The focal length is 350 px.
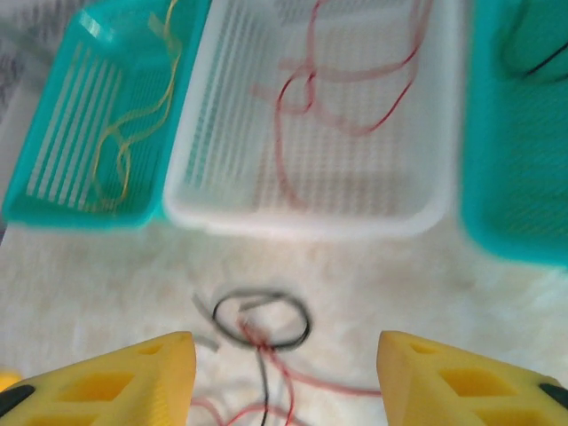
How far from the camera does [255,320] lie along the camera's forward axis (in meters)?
0.385

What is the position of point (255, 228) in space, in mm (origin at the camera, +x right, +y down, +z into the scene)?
(-25, 10, 299)

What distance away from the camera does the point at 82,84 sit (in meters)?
0.530

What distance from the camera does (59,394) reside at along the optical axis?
6.1cm

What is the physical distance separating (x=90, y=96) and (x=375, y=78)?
16.95 inches

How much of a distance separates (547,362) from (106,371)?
0.339 metres

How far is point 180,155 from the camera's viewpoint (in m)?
0.360

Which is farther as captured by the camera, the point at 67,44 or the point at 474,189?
the point at 67,44

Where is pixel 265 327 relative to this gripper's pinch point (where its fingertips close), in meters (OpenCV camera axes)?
(-0.021, 0.084, 0.284)

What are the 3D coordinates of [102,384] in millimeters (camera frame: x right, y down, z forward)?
(-37, 35, 71)

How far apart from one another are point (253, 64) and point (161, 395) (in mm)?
448

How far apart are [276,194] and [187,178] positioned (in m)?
0.106

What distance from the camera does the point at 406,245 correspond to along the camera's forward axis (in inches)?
13.79

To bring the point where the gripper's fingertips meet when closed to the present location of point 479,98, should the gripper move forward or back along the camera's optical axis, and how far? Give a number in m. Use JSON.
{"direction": "forward", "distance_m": 0.167}

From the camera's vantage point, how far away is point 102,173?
21.12 inches

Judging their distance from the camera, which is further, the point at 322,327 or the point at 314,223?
the point at 322,327

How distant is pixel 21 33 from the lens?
2.160ft

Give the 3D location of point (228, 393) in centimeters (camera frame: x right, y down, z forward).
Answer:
(-5.9, 18.9, 37.1)

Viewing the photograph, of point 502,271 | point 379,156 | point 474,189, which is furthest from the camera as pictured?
point 379,156

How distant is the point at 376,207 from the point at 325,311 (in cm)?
12.1

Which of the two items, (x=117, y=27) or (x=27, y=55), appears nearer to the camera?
(x=117, y=27)

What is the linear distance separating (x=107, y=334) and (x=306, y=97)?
401 millimetres

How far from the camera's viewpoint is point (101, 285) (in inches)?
19.04

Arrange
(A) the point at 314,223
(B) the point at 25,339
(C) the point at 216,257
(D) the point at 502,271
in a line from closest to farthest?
(A) the point at 314,223
(D) the point at 502,271
(C) the point at 216,257
(B) the point at 25,339

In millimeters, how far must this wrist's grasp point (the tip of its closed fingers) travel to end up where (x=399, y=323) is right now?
269

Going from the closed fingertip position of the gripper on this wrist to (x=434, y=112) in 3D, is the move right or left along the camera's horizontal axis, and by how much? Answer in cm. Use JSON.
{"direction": "right", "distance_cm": 12.5}

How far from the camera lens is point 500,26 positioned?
1.230 feet
